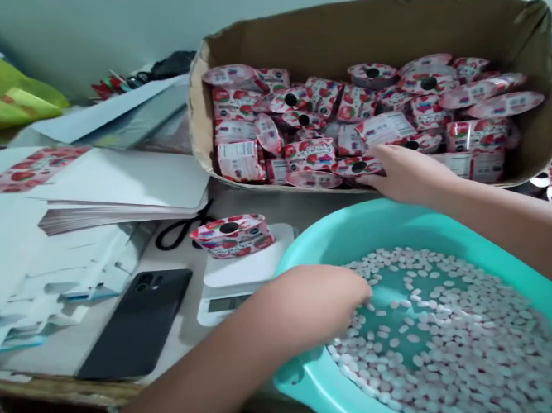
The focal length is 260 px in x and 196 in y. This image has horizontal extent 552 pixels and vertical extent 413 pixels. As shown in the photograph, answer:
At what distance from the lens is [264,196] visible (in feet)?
1.753

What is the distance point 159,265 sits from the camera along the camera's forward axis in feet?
1.447

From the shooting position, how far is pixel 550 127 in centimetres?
29.5

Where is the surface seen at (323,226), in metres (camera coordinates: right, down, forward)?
(0.055, 0.031, 0.290)

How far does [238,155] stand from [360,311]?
362 mm

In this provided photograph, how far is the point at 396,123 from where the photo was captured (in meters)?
0.405

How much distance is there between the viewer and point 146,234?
19.41 inches

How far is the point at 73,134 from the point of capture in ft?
2.085

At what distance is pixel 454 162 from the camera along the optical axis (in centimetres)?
36.5

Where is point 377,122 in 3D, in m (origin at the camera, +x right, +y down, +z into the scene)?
(0.163, -0.176, 0.411)

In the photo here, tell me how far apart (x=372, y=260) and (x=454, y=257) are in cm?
11.3

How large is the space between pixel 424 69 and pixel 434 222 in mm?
334

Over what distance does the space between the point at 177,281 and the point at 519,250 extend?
1.366ft

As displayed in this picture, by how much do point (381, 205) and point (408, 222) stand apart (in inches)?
2.14

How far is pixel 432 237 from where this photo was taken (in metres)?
0.322

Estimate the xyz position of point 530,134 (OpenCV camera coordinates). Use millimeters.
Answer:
(377, -144, 340)

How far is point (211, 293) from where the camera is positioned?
339mm
